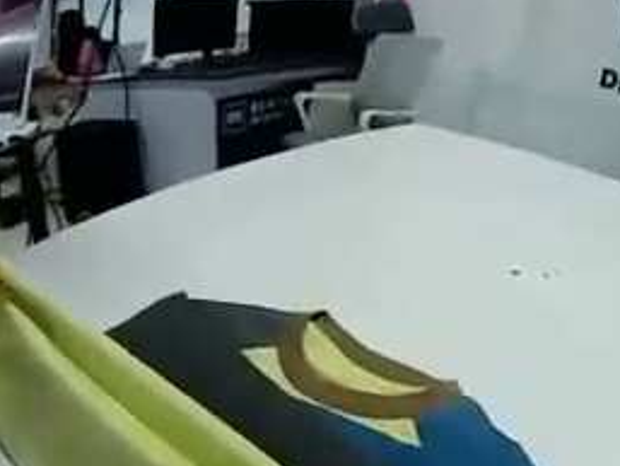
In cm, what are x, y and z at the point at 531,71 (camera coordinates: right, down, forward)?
(106.2, -89.4, 237.1)

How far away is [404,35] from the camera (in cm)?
225.1

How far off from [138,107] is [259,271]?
221.1 centimetres

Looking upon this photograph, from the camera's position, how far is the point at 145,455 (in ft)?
0.56

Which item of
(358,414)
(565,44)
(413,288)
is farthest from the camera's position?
(565,44)

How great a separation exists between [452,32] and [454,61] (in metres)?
0.16

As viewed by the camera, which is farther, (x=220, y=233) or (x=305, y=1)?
(x=305, y=1)

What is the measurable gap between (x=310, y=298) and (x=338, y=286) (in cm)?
3.3

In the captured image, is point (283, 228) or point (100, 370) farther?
point (283, 228)

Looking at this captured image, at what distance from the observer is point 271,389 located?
31.3cm

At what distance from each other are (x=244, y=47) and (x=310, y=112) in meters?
1.55

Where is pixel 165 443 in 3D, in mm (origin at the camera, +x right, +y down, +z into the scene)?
(-55, 72, 170)

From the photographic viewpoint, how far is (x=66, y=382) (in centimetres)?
20.6

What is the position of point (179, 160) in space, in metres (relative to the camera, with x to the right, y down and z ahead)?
(-0.609, -0.361, 2.333)

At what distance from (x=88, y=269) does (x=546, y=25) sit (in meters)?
2.49

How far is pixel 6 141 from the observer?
561mm

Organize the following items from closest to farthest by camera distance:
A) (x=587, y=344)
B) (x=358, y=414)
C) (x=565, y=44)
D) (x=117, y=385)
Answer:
1. (x=117, y=385)
2. (x=358, y=414)
3. (x=587, y=344)
4. (x=565, y=44)

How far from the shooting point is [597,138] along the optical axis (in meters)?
2.30

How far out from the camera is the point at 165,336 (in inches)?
14.21

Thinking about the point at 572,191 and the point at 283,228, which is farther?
the point at 572,191

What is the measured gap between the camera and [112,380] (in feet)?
0.63

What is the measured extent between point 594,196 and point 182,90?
1.86 metres

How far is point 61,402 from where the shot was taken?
0.21 metres
